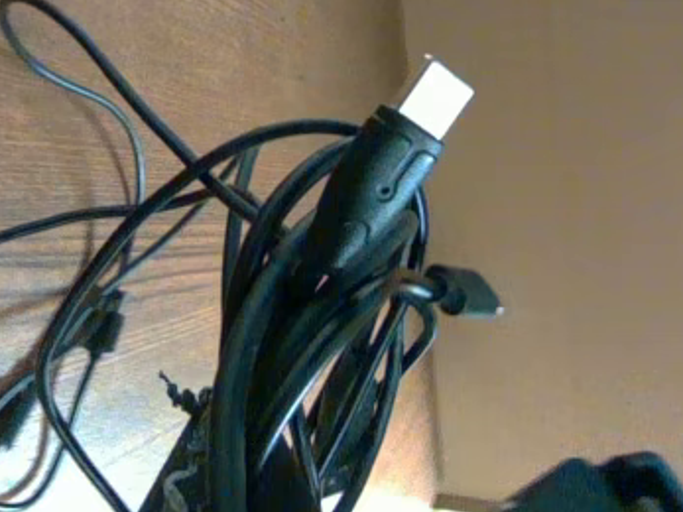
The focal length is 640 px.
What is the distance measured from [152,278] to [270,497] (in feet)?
0.845

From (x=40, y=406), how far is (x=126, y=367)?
5.6 cm

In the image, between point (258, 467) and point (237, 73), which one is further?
point (237, 73)

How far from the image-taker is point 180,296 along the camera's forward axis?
335 mm

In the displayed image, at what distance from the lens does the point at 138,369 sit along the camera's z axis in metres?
0.298

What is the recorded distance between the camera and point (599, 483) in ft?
0.599

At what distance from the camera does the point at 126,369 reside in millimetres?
290

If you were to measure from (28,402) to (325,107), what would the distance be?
1.361 feet

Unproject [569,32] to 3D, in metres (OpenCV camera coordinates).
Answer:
(0.297, -0.297, 0.880)

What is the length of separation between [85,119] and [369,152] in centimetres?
20.6

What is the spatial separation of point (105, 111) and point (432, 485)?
779 mm

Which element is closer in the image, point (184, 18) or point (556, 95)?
point (184, 18)

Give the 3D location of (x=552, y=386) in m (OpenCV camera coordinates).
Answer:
(0.279, 0.175, 0.925)

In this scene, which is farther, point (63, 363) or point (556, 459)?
point (556, 459)

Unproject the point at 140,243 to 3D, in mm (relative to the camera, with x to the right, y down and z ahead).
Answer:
(-99, -6, 304)

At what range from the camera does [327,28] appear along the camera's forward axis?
60.4 cm

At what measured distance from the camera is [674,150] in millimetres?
854

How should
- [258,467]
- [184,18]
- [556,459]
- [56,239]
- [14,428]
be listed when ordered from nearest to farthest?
[258,467], [14,428], [56,239], [184,18], [556,459]

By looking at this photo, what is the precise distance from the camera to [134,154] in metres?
0.302

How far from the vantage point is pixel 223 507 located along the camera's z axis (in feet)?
0.219

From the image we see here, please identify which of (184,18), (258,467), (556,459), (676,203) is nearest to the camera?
(258,467)

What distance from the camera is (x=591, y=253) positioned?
2.938 feet

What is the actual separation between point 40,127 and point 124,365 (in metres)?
0.115
